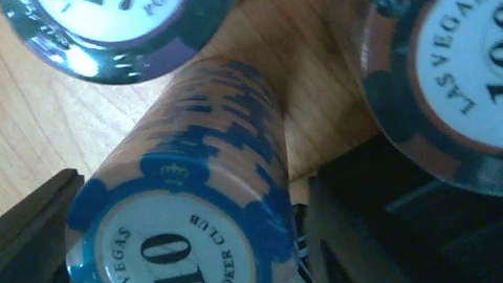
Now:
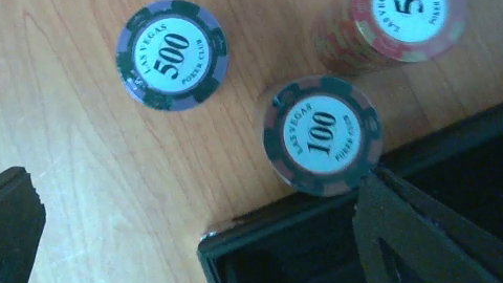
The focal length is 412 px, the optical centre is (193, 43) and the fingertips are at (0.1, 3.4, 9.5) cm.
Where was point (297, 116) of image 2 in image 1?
[450, 26]
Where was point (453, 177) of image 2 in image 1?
out of view
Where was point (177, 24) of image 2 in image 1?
out of view
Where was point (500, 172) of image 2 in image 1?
out of view
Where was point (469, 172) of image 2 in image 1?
out of view
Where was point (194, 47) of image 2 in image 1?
out of view
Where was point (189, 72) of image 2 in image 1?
out of view
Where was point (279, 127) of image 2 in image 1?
[404, 61]
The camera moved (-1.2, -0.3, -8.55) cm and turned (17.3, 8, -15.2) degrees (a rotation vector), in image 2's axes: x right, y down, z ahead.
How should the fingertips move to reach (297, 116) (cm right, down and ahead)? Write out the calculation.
Same point in image 1: (450, 26)
Lens distortion: small
With the camera's turn undone = (450, 26) rotated by (-17.3, -8, 15.2) degrees = (367, 209)
Shift in y = 209 - 116 = 93 px
Pixels from centre = 209 - 43 = 166 px
Depth = (focal length · move down - pixels from centre · move ahead) / shift = (412 · (-0.3) - 166 · (-8.55)) / 93 = (-123.6 - (-1419.3)) / 93 = 1295.7 / 93 = 13.9 cm
Right of the camera = (x - centre x) · depth / focal length = (297 - 193) · 13.9 / 412 = 3.5 cm
Down from the camera = (y - centre y) · depth / focal length = (116 - 43) · 13.9 / 412 = 2.5 cm
Offset = (right, down, depth) - fingertips = (3.5, 2.5, 13.9) - (0.1, 3.4, 9.5) = (3.4, -0.9, 4.4) cm
Is that point where the fingertips would close? no
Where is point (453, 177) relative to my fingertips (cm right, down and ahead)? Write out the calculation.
Same point in image 1: out of view, so can't triangulate
Depth by eye ≈ 17.6 cm
Right of the camera ≈ 11.3 cm
Down from the camera ≈ 5.8 cm
Offset = (right, down, depth) - fingertips = (11.3, 5.8, 17.6) - (0.1, 3.4, 9.5) = (11.2, 2.4, 8.1) cm
Is that point where the fingertips would close? no
